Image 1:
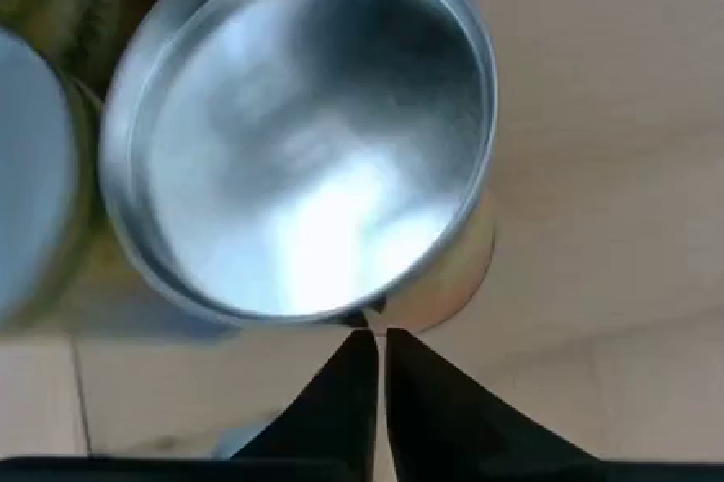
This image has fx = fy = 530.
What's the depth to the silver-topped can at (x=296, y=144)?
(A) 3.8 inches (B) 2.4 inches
(A)
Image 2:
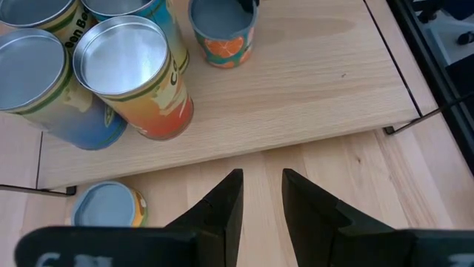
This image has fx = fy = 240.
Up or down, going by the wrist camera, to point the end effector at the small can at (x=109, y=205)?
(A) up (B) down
(B)
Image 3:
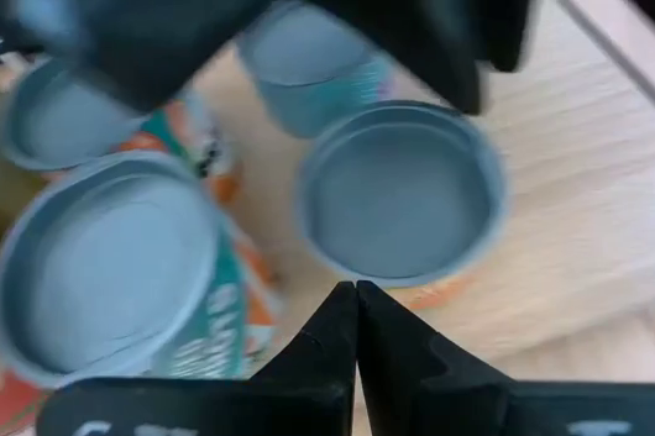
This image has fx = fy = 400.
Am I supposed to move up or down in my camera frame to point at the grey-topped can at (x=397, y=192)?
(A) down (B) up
(B)
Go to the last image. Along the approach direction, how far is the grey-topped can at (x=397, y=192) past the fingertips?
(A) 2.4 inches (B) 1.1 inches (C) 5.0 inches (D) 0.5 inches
(B)
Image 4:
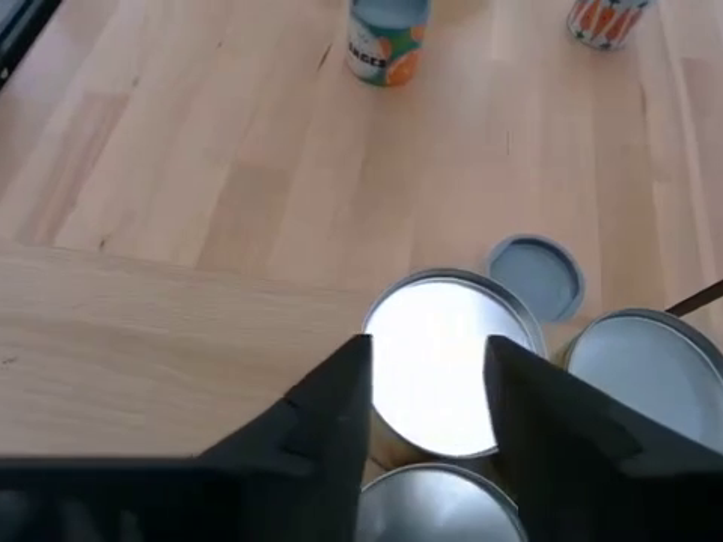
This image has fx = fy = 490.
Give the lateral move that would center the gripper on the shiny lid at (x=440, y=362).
0.4 inches to the right
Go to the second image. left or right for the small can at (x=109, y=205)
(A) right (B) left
(B)
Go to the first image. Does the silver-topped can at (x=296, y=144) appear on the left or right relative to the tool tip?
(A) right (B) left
(B)
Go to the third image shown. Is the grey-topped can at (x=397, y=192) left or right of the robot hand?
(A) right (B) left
(A)
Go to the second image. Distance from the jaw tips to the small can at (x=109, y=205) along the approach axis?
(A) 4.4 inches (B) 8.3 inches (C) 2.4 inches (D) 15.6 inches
(A)
